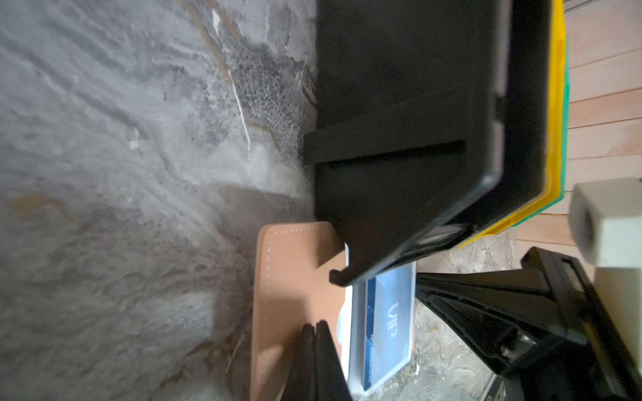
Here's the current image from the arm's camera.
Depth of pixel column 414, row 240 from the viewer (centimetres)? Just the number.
7.3
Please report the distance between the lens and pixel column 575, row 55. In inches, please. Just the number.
20.1
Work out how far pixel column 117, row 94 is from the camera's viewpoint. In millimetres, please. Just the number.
70
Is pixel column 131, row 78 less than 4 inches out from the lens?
Yes.
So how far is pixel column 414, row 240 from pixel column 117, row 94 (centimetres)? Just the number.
10.3
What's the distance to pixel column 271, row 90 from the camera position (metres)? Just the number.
0.103
